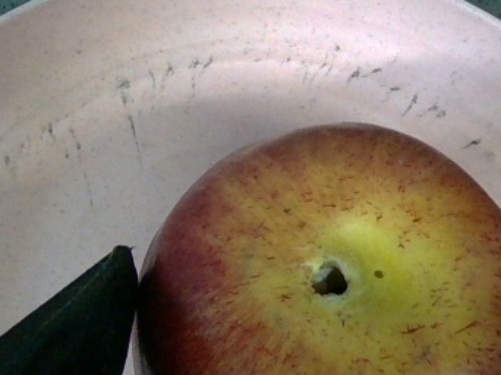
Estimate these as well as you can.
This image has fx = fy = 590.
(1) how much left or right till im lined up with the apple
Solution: 0.5 cm to the left
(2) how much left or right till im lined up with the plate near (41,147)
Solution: 8.5 cm to the left
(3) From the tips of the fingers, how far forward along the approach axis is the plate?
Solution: 6.4 cm
